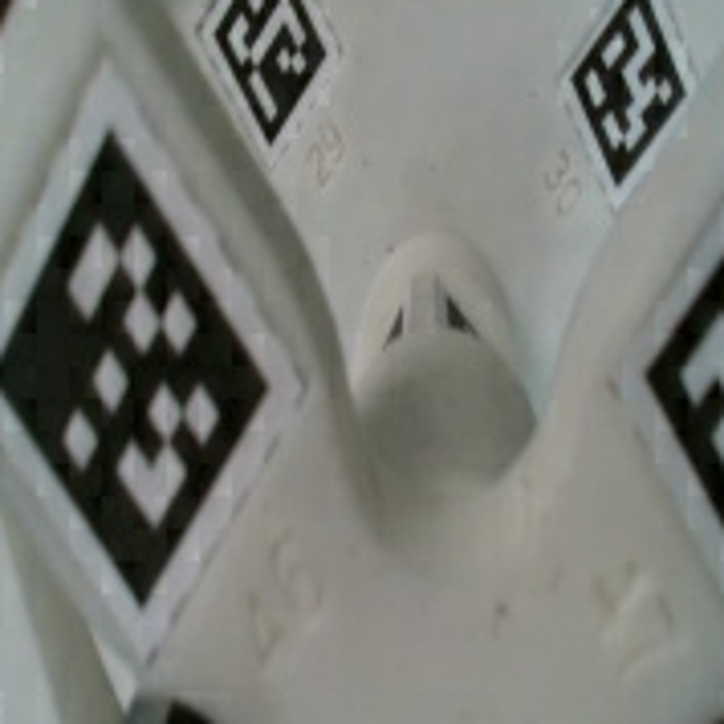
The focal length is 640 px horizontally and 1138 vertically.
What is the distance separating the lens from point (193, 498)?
6.3cm

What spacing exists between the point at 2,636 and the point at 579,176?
162 mm

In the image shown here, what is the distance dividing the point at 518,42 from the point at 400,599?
11.3 cm

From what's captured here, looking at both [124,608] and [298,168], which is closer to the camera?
[124,608]

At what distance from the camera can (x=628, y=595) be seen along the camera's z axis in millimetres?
63

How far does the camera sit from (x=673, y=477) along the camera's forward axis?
0.06 metres

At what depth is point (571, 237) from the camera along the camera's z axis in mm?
162

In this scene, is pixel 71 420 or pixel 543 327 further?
pixel 543 327

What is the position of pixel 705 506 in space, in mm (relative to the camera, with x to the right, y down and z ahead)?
(32, 8, 59)

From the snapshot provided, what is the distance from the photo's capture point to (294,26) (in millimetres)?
161

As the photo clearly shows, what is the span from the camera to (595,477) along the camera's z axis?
0.06 m

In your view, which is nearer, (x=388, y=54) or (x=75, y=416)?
(x=75, y=416)

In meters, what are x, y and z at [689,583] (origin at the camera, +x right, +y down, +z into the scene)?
(0.032, 0.012, 0.061)

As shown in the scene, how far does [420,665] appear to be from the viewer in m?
0.07

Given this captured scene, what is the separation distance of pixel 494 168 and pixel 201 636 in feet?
0.38

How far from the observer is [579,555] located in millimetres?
63

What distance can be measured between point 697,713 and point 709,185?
0.03 meters

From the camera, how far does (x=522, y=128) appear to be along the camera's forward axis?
16.0cm

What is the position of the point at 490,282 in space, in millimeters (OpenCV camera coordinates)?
(33, -11, 163)

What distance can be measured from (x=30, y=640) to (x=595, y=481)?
159mm
